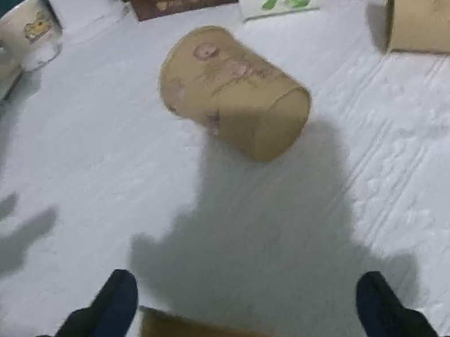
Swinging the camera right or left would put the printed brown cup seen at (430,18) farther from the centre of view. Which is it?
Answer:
left
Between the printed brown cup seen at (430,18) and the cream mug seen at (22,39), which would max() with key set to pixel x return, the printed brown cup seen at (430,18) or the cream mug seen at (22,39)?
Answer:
the printed brown cup
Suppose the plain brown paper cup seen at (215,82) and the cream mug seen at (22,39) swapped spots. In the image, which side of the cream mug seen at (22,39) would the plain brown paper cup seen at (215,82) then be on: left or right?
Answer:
left
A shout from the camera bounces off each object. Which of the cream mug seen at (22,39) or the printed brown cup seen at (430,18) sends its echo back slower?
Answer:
the cream mug
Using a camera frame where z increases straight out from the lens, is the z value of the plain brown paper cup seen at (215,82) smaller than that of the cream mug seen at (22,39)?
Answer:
yes
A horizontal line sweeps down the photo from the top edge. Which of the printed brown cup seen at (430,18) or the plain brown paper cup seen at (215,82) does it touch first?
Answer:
the printed brown cup
